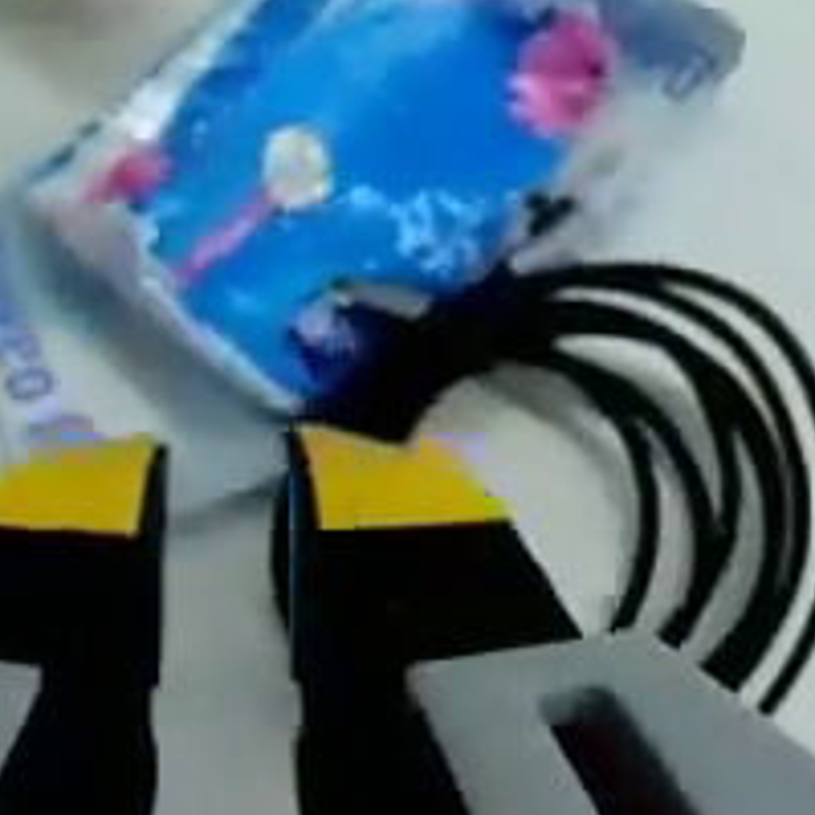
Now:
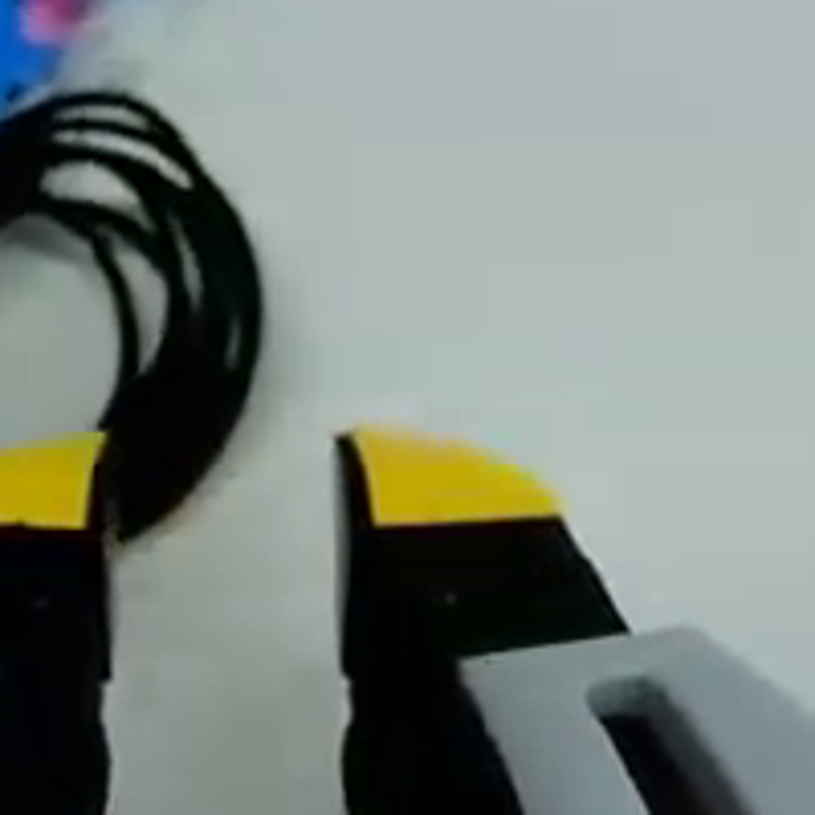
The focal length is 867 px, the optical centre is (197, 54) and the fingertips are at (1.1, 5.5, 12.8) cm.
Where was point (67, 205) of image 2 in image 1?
[596, 377]
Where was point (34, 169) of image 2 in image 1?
[565, 324]
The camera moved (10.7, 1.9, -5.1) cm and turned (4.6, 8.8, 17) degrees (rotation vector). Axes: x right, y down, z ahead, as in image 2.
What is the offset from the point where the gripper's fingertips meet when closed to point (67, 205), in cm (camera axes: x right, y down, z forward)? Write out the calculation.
Match in image 1: (596, 377)
Lens distortion: too large to triangulate
Estimated depth ≈ 21.5 cm
Right of the camera = (x − centre x) × depth ÷ focal length = (67 − 197) × 21.5 ÷ 867 = -3.2 cm
Down from the camera = (y − centre y) × depth ÷ focal length = (205 − 54) × 21.5 ÷ 867 = 3.7 cm
From the fingertips = (right, down, depth) − fingertips = (-3.2, 3.7, 21.5) − (1.1, 5.5, 12.8) = (-4.3, -1.8, 8.7) cm
Would the fingertips close on that exact spot? no
